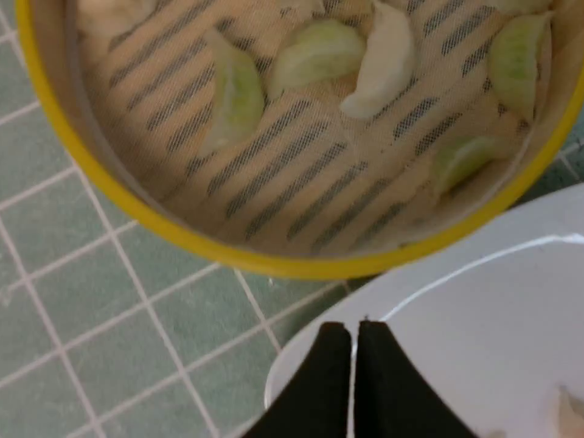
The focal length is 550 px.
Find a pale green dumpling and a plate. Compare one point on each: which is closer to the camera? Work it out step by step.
Pale green dumpling: pixel (321, 52), depth ≈ 25.4 cm
Plate: pixel (561, 302), depth ≈ 28.9 cm
Depths: 25.4 < 28.9
Closer: pale green dumpling
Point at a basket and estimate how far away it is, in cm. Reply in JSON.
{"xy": [305, 204], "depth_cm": 26.7}
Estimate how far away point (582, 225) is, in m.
0.288
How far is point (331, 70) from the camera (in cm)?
25.9
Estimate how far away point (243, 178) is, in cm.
26.5
